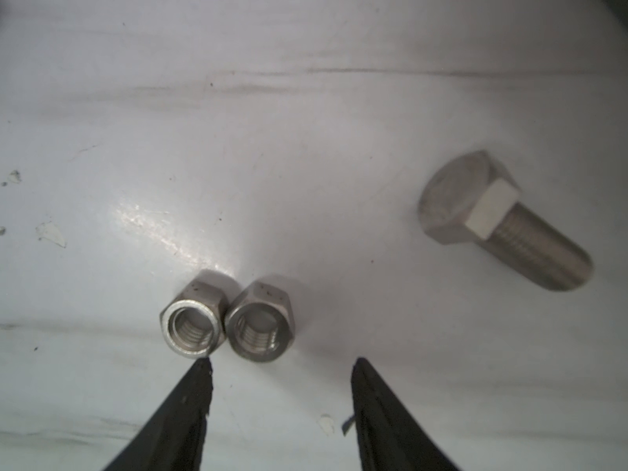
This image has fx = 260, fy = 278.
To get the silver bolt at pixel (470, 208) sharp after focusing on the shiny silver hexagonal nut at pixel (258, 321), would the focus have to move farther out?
No

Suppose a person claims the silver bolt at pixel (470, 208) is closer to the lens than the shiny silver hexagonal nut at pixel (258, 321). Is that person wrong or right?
Right

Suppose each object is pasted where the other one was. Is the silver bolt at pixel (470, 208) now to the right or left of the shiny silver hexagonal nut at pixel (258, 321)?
Left

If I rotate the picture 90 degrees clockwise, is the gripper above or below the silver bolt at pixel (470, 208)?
Above

